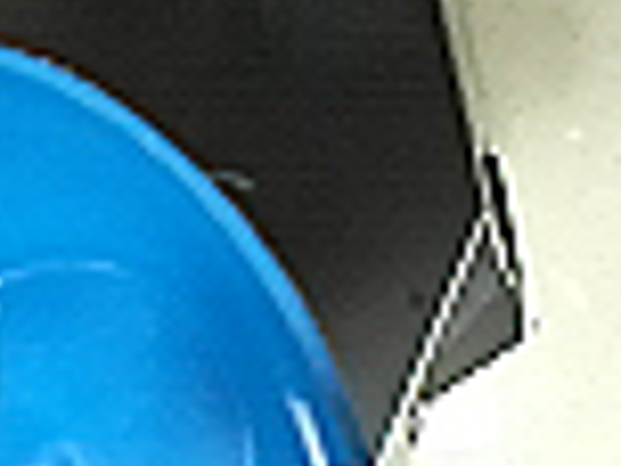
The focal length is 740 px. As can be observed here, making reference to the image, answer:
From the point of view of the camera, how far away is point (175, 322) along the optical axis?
161mm

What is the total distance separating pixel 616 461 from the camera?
67.6 cm

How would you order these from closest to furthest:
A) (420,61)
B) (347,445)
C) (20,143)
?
(347,445) → (20,143) → (420,61)

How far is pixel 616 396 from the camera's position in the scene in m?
0.677

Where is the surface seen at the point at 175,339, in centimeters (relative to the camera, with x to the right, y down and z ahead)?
(-3.0, 2.3, 16.2)

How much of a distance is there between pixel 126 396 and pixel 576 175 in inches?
23.17

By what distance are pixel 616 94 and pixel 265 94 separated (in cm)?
38.5

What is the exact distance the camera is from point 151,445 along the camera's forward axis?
165 millimetres

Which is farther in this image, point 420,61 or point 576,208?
point 576,208

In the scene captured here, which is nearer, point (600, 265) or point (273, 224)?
point (273, 224)

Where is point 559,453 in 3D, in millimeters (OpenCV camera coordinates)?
(210, 189, 683)

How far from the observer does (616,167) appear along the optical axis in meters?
0.677

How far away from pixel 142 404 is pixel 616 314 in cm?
59.2

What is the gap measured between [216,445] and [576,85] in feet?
1.976

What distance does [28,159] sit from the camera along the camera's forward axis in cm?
14.8

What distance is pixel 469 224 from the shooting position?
0.397 metres

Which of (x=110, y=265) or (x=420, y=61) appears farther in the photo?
(x=420, y=61)

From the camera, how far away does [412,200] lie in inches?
15.87

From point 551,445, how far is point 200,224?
62.3cm

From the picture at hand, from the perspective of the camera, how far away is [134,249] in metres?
0.158

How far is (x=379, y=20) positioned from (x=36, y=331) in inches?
11.83

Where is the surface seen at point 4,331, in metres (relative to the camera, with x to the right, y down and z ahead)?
(-0.075, 0.024, 0.174)

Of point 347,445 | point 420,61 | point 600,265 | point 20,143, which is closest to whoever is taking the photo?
point 347,445
